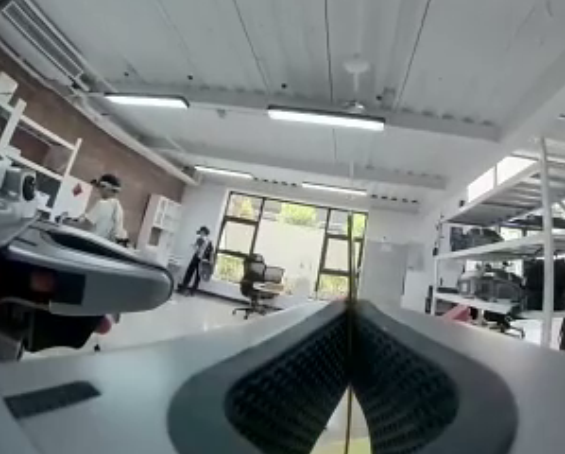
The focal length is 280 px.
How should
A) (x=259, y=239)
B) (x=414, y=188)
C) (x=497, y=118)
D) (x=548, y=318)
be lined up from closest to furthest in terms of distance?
(x=548, y=318) → (x=497, y=118) → (x=414, y=188) → (x=259, y=239)

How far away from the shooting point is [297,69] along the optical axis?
8.161 ft

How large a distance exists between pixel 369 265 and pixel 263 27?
4740 mm

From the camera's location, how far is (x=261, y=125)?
12.725 ft

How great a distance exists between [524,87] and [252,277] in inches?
205.23

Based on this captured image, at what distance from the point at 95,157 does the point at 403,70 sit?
4.89 metres

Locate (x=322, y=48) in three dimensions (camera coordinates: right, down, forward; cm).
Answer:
(28.0, -150.4, 211.0)

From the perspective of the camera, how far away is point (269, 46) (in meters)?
2.25

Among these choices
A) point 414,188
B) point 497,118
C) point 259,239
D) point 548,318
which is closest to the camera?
point 548,318

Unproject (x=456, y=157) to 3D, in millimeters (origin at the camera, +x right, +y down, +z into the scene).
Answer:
(2422, -917, 3428)

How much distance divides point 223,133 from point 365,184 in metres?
2.54

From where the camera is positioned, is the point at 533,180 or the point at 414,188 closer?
the point at 533,180

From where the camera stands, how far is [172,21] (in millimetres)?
2181

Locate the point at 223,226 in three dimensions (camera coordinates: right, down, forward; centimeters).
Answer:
(-117.0, -0.7, 589.0)

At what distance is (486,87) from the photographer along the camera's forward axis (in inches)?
76.22

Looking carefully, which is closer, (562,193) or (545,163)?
(545,163)

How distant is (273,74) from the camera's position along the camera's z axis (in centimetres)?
267.0

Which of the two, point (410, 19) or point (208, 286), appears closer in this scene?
point (410, 19)

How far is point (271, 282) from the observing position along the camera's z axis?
5.56m

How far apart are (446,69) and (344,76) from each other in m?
0.96

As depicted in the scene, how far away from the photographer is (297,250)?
18.156ft

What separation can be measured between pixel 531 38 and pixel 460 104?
1054mm

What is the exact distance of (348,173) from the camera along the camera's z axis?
4573mm
